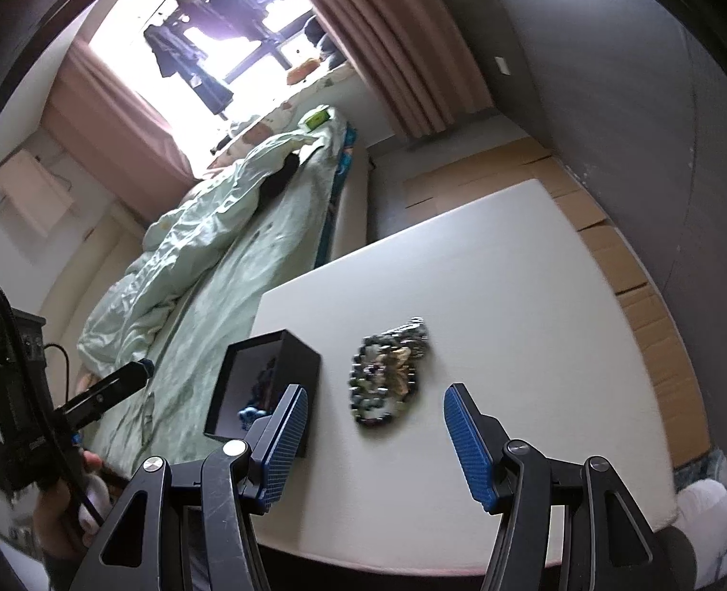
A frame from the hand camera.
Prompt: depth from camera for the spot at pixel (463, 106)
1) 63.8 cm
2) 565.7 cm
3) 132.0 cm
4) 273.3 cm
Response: 3) 132.0 cm

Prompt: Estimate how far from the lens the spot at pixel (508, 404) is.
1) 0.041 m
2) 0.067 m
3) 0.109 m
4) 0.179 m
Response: 4) 0.179 m

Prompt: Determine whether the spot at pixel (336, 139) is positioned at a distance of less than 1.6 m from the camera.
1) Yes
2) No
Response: 1) Yes

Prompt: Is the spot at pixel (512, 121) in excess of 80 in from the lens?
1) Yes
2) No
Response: 2) No

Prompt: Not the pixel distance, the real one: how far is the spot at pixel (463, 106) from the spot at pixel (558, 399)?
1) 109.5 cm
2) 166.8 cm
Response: 2) 166.8 cm

